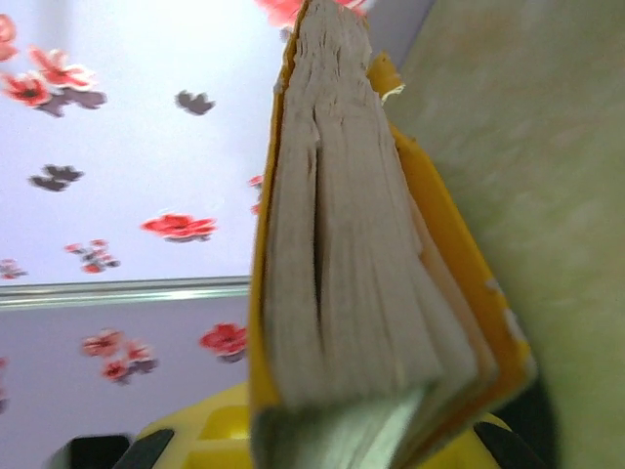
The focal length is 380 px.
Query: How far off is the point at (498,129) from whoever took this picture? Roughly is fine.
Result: 30 cm
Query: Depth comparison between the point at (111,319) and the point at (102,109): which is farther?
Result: the point at (111,319)
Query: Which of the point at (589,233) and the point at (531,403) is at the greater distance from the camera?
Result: the point at (531,403)
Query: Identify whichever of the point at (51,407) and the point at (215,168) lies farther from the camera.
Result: the point at (51,407)
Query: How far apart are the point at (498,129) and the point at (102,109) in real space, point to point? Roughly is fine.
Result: 42 cm
